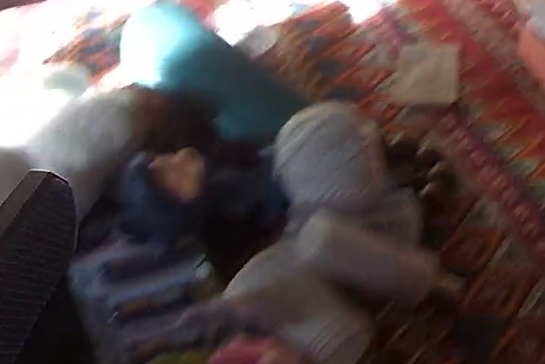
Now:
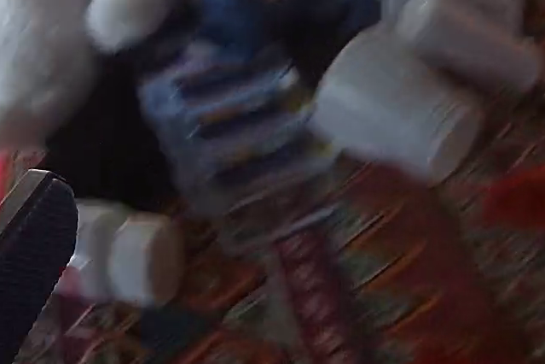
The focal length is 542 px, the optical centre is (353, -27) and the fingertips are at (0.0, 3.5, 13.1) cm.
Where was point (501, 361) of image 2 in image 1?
out of view
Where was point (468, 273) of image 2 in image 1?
out of view
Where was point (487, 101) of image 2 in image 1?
[377, 316]
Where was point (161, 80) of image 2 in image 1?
[88, 262]
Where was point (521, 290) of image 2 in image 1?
out of view
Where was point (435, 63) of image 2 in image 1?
[329, 279]
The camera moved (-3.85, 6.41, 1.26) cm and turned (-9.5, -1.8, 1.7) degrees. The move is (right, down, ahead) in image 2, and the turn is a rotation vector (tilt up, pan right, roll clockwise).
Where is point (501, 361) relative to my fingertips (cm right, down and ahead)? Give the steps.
Same point in image 1: out of view, so can't triangulate
Depth ≈ 16.1 cm
Right of the camera ≈ 5.6 cm
Down from the camera ≈ 14.6 cm
Offset = (right, down, depth) − fingertips = (5.6, 14.6, 16.1) − (0.0, 3.5, 13.1) = (5.6, 11.1, 3.0) cm
Would closing now pinch that exact spot? no
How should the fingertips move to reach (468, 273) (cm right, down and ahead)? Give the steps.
Same point in image 1: out of view, so can't triangulate
Depth ≈ 19.6 cm
Right of the camera ≈ 4.8 cm
Down from the camera ≈ 12.4 cm
Offset = (right, down, depth) − fingertips = (4.8, 12.4, 19.6) − (0.0, 3.5, 13.1) = (4.8, 8.9, 6.5) cm
Would closing now pinch that exact spot? no
